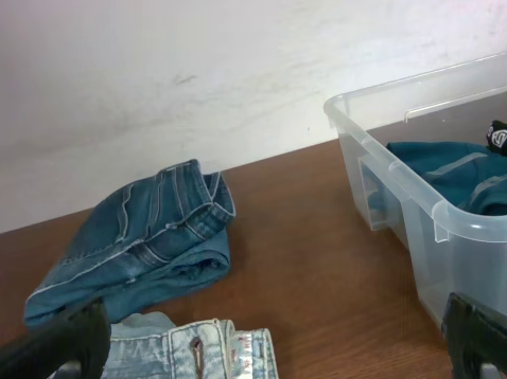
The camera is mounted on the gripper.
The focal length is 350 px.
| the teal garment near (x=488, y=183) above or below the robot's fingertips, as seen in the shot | above |
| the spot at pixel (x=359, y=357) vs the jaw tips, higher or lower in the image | lower |
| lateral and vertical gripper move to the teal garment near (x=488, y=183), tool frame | 17.0 cm right, 4.5 cm down |
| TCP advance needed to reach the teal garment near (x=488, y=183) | 18.1 cm |
